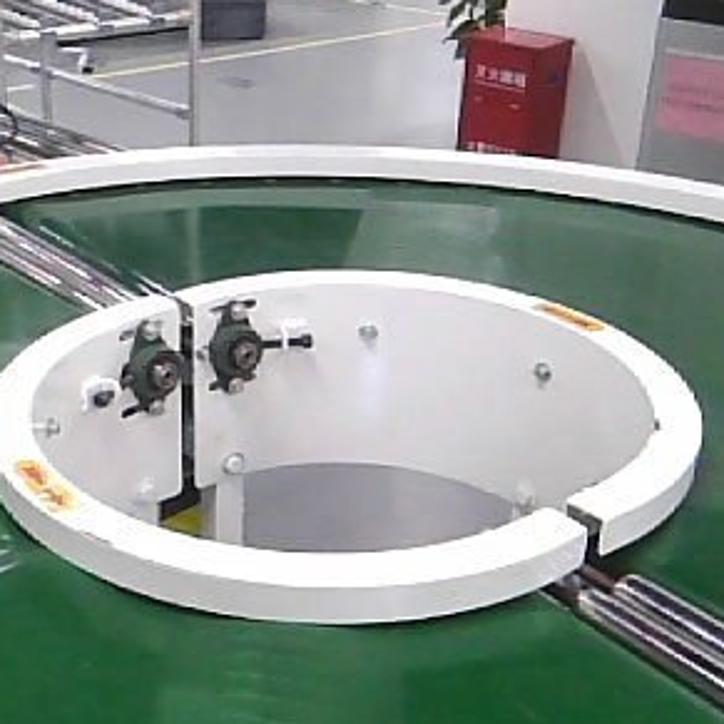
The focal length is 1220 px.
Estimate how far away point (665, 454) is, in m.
1.009
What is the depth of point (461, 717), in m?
0.777
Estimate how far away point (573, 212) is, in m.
1.765
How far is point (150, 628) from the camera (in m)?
0.860
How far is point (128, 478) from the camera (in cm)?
133.0
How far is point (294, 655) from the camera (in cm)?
82.5
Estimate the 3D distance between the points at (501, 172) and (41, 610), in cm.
115.6
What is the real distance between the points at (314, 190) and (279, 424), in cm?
55.2
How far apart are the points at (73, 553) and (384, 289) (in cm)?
58.6
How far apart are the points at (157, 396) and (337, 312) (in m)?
0.232
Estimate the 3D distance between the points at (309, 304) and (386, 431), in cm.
17.9
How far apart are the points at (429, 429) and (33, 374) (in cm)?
49.0
